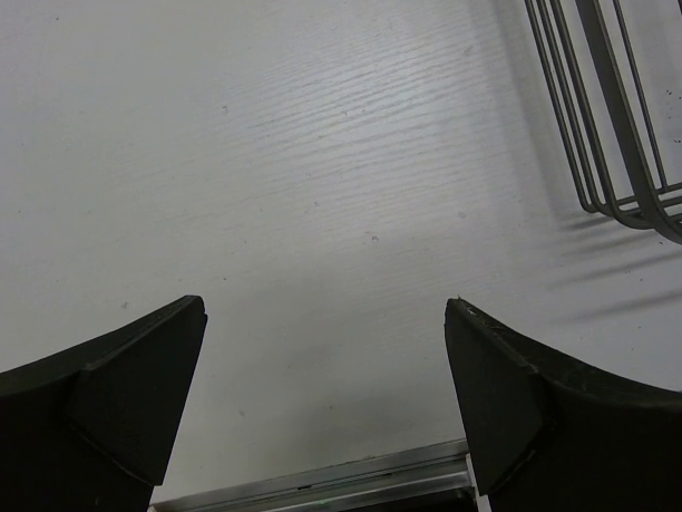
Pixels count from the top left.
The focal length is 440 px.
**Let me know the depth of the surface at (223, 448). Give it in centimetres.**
roughly 28.4 cm

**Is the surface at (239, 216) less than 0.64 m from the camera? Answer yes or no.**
yes

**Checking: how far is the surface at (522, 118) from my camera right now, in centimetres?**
roughly 25.5 cm

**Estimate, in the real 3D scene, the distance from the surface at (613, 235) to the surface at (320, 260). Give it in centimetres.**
roughly 17.2 cm

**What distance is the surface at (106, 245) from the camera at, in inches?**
roughly 11.2 in

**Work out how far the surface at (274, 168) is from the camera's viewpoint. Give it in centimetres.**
roughly 27.1 cm

